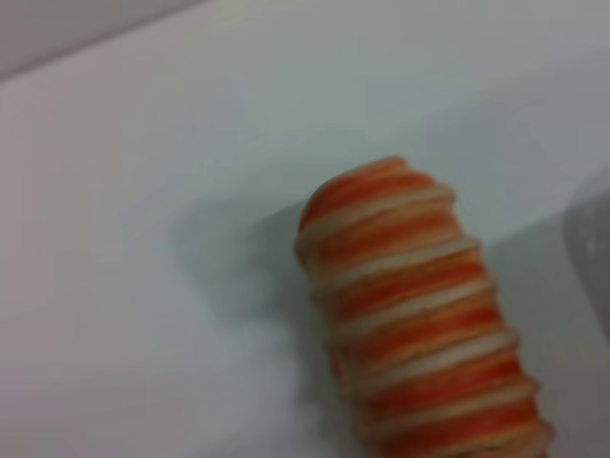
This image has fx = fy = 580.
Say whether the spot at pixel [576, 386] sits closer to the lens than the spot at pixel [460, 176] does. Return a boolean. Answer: true
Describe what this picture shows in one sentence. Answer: A blurry close-up shows an orange-red object with pale raised ridges, possibly a toy bread or pastry, lying on a plain whitish surface with soft shadows around it.
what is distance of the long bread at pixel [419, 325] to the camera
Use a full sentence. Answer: From the viewpoint of this photo, the long bread at pixel [419, 325] is 178 millimeters away.
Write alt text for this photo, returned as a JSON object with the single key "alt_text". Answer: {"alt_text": "Close-up of an orange-red, bread-like object with pale raised stripes on a plain whitish surface."}
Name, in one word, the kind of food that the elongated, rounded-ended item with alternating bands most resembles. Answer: Bread
